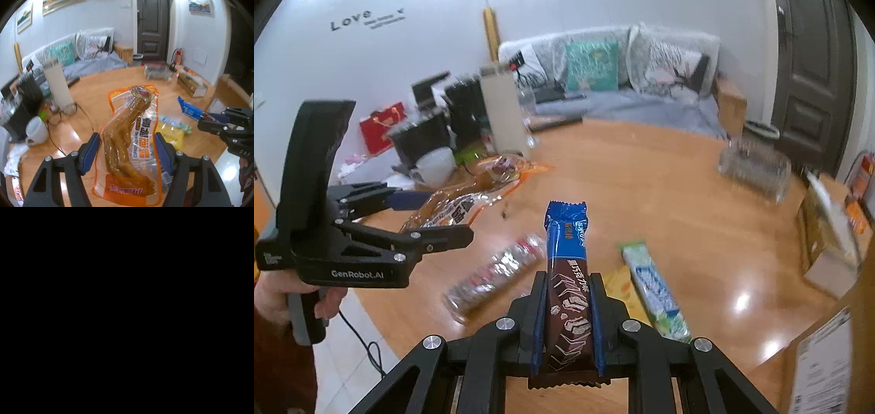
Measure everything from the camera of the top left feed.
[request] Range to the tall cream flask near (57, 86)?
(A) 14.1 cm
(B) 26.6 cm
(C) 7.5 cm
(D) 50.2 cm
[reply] (B) 26.6 cm
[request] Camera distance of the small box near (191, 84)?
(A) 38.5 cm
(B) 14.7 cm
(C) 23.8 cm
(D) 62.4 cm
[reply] (A) 38.5 cm
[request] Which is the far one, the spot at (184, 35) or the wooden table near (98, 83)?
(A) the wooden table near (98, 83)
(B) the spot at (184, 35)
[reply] (B) the spot at (184, 35)
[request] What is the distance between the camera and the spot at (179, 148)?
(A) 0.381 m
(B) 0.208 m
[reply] (B) 0.208 m
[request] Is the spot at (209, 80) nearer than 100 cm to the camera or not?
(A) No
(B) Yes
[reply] (A) No
